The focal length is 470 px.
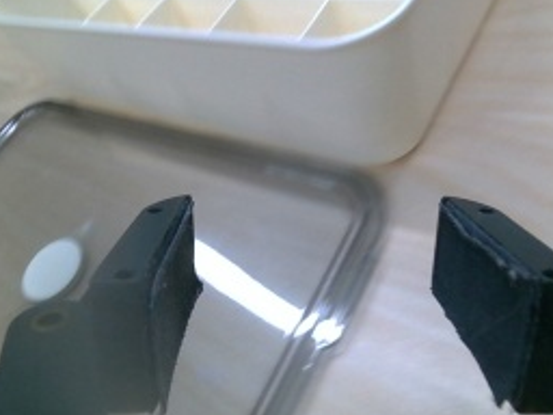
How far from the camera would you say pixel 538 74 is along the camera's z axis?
0.21 metres

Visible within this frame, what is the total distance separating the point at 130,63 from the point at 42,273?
12.2 centimetres

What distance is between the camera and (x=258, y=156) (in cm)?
24.5

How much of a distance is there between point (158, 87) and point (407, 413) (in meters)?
0.20

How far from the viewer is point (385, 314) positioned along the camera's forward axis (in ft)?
0.58

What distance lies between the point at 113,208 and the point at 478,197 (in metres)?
0.19

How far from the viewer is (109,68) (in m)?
0.26

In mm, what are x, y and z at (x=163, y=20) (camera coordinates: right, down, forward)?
(-68, -112, 277)

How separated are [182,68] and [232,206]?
7.0 cm

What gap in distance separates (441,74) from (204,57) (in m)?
0.10

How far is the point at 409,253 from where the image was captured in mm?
186

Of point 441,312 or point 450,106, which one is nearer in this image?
point 441,312

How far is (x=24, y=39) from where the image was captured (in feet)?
0.95

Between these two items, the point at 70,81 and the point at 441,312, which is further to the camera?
the point at 70,81

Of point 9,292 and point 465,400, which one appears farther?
point 9,292

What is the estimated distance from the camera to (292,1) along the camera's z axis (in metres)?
0.24

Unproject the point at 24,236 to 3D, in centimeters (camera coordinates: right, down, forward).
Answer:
(-14.8, 1.7, 27.5)

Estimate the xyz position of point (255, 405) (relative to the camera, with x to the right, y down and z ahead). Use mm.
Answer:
(-8, 73, 174)

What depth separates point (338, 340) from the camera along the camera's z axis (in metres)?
0.18

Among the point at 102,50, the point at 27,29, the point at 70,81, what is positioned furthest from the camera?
the point at 70,81

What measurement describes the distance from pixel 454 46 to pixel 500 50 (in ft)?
0.15

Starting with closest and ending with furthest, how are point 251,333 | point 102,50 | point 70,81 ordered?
point 251,333 < point 102,50 < point 70,81

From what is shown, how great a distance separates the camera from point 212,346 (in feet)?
0.63
